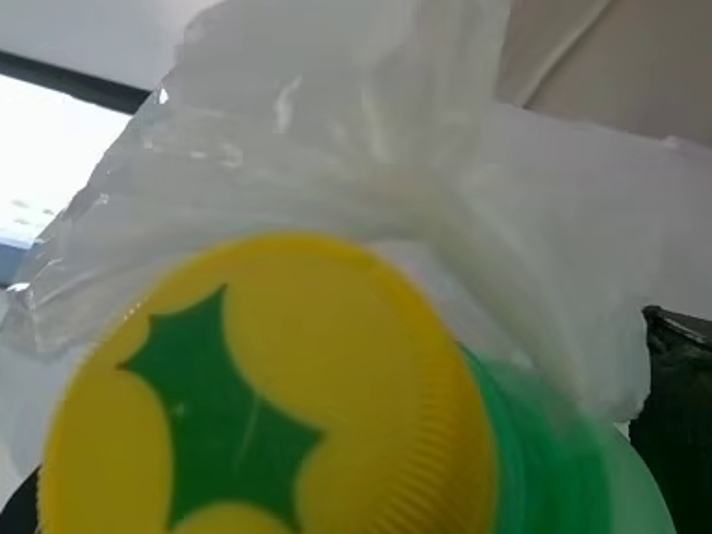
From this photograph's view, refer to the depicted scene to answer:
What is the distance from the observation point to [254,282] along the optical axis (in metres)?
0.060

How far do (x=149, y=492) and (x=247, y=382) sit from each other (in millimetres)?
11

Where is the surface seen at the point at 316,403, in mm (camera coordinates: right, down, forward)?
(-3, 10, 54)

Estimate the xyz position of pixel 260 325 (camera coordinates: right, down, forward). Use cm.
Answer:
(-0.7, 0.5, 5.7)

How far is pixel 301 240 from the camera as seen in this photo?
0.205 ft

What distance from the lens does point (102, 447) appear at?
0.189ft

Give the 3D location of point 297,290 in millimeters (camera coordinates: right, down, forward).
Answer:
(-5, 2, 59)

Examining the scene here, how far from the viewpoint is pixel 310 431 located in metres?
0.054

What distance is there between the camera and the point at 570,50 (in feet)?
1.379

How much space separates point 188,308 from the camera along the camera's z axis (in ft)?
0.199

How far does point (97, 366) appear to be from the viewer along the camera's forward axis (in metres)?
0.061

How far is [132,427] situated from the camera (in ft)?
0.188

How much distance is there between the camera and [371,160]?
9.5 cm
